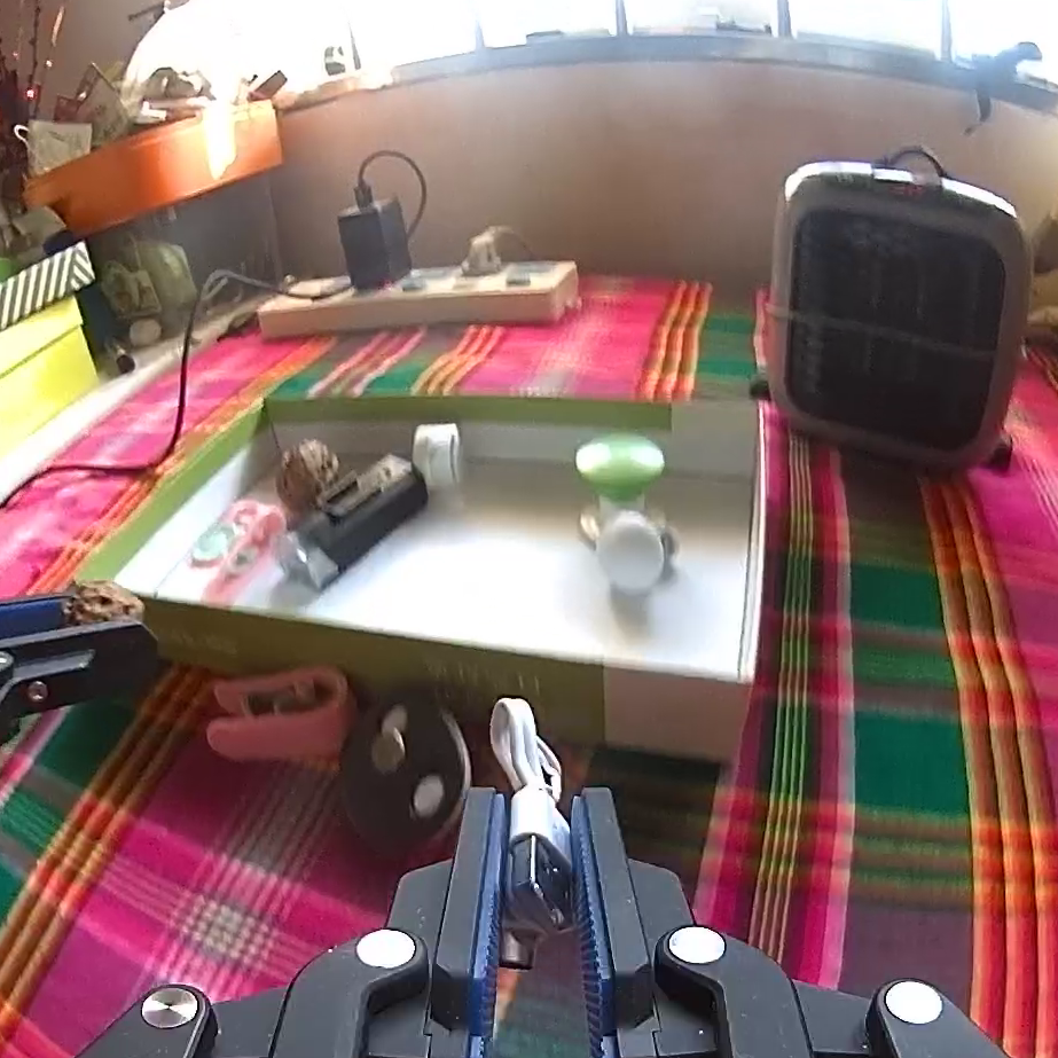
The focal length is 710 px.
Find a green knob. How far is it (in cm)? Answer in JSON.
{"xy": [620, 465], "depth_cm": 24.5}
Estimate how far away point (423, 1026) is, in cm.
6.8
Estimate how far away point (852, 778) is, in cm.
18.0
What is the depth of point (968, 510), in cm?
26.2
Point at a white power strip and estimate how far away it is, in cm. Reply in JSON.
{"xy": [531, 290], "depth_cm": 44.4}
